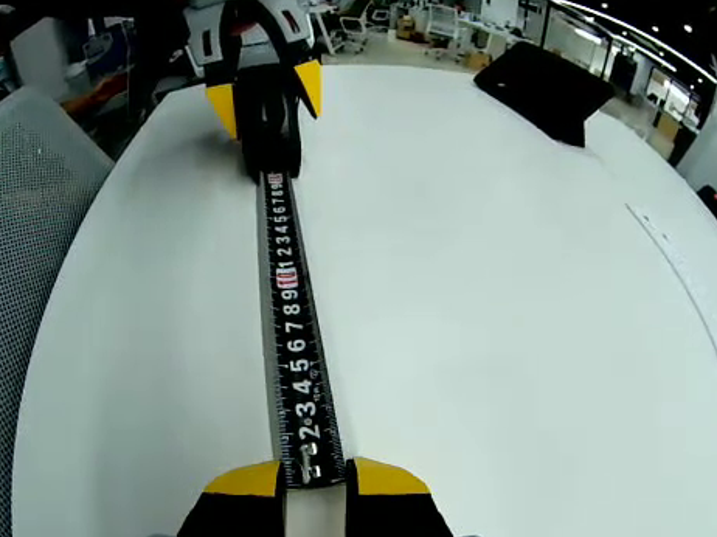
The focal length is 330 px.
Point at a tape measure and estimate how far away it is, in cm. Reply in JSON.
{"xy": [311, 455], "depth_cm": 11.7}
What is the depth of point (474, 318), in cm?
16.4
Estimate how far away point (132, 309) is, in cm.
17.5
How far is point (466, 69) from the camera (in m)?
2.825
